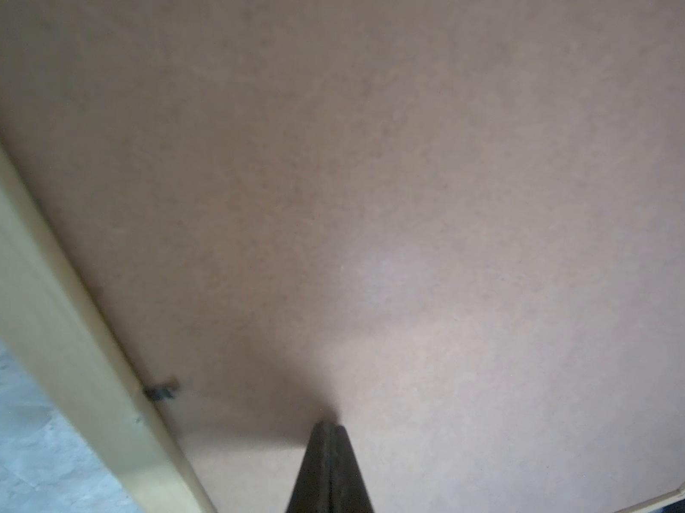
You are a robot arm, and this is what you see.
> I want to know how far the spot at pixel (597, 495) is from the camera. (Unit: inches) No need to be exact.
~7 inches.
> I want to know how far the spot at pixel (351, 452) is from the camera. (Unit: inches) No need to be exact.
~3 inches.
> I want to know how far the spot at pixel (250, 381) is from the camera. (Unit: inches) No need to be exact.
~3 inches.
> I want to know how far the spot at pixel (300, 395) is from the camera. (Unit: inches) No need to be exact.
~3 inches.
